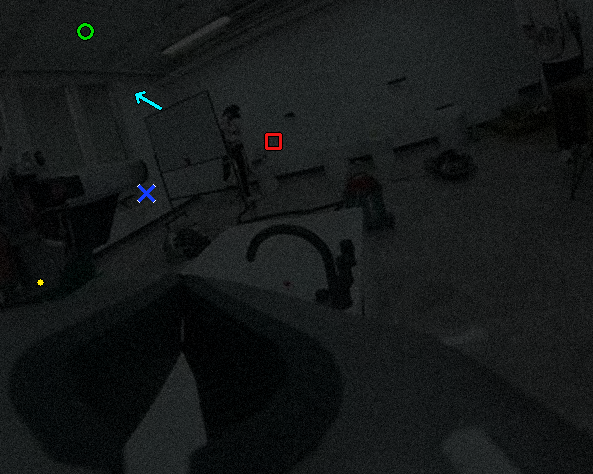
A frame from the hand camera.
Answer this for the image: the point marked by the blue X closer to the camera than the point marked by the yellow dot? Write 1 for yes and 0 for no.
0
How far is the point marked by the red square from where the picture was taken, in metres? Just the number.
4.73
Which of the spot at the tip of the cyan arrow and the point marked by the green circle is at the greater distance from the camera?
spot at the tip of the cyan arrow
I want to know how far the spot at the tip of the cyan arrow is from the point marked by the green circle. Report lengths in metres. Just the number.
1.84
